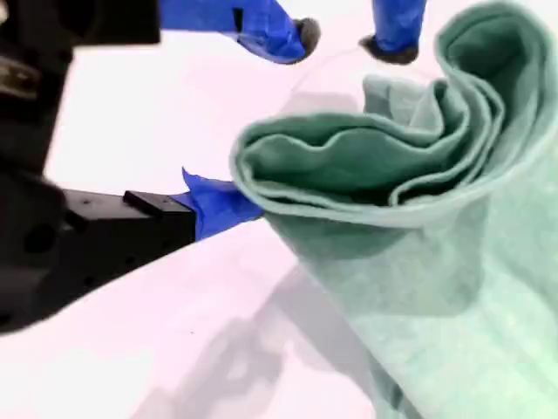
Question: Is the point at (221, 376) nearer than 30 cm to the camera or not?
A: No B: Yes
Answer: B: Yes

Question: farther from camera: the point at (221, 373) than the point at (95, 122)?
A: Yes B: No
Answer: B: No

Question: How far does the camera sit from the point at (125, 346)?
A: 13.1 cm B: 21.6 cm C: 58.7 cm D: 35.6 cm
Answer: B: 21.6 cm

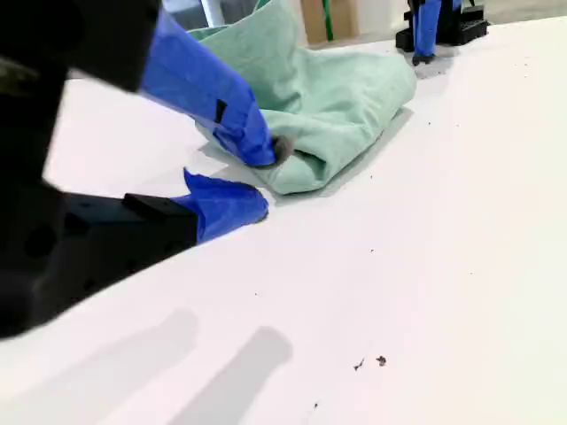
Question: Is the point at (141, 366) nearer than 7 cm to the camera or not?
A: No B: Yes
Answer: A: No

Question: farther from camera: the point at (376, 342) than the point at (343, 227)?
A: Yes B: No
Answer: B: No

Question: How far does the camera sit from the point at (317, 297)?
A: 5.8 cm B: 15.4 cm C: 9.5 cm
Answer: B: 15.4 cm

